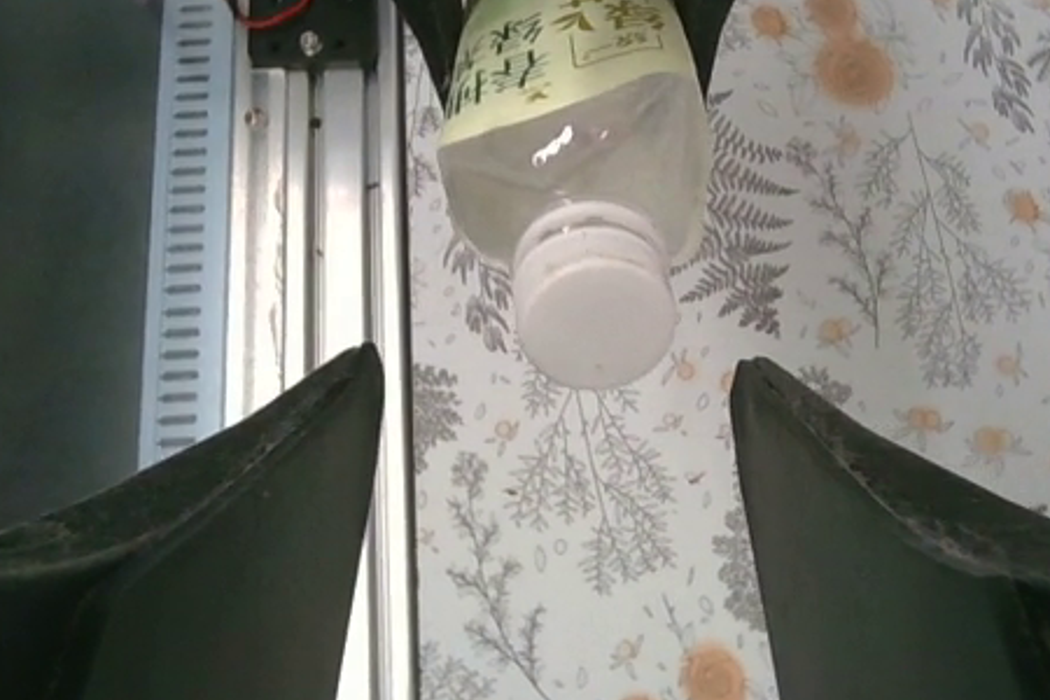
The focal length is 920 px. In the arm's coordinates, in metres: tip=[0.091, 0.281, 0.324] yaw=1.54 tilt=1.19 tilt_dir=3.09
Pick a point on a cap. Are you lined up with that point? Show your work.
Cap: pixel (598, 311)
Where the gripper would land if lowered vertically: (550, 398)
Error right in the picture: about 0.008 m
Error up in the picture: about 0.013 m
Picture right, in the arm's axes = (cos(yaw), sin(yaw)) = (cos(1.54), sin(1.54)) = (0.031, 1.000)
Picture up, in the arm's axes = (-sin(yaw), cos(yaw)) = (-1.000, 0.031)
Move = error right * picture right + error up * picture up = 0.008 * (0.031, 1.000) + 0.013 * (-1.000, 0.031) = (-0.013, 0.008) m
Target = tip + move = (0.091, 0.281) + (-0.013, 0.008) = (0.078, 0.289) m
Distance to move = sqrt((-0.013)^2 + 0.008^2) = 0.015 m
Lined up (within 0.02 m)? 0.015 < 0.02, so yes
